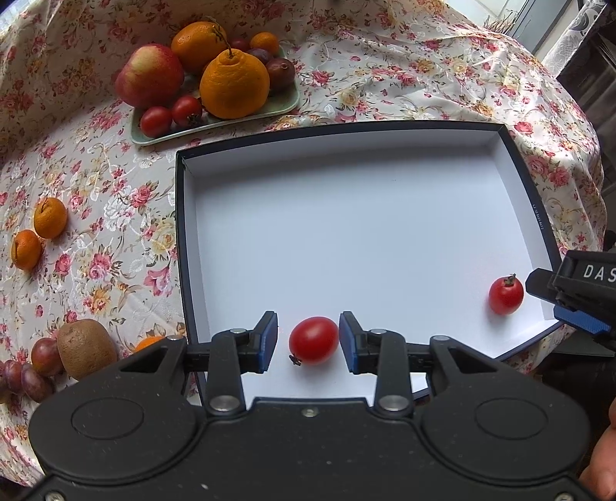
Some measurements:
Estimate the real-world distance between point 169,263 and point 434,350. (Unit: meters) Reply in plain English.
They're about 0.206 metres apart.
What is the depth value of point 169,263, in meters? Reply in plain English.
Around 0.217 metres.
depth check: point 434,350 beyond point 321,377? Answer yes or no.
No.
